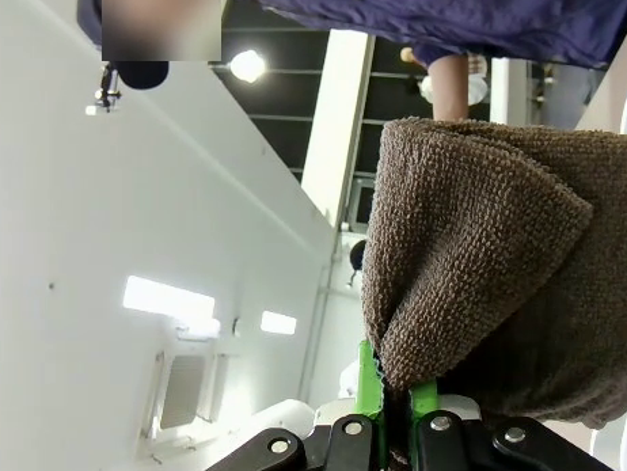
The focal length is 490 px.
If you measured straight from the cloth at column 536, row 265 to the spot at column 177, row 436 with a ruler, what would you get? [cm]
332.1 centimeters.

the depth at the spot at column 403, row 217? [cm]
10.9 centimeters.

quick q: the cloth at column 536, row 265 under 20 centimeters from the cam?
Yes.

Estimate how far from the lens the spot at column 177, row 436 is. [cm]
300.3 centimeters.

